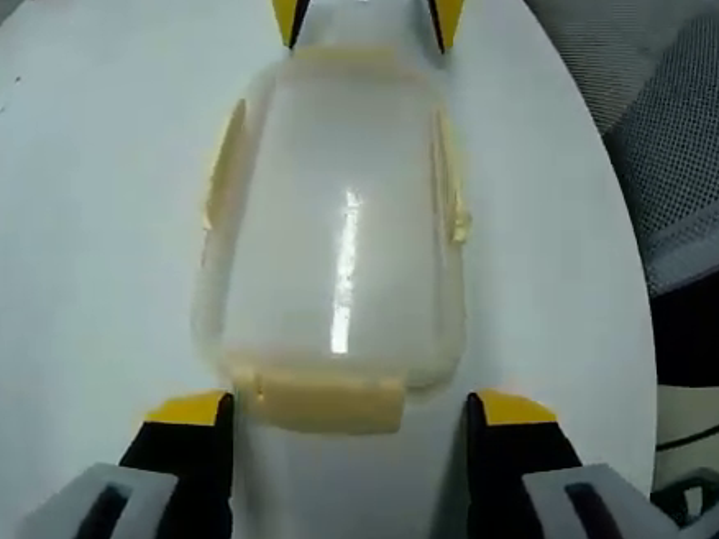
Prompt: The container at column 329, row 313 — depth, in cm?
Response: Approximately 14.1 centimeters.

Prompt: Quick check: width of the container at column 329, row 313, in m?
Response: Somewhere near 0.118 meters.

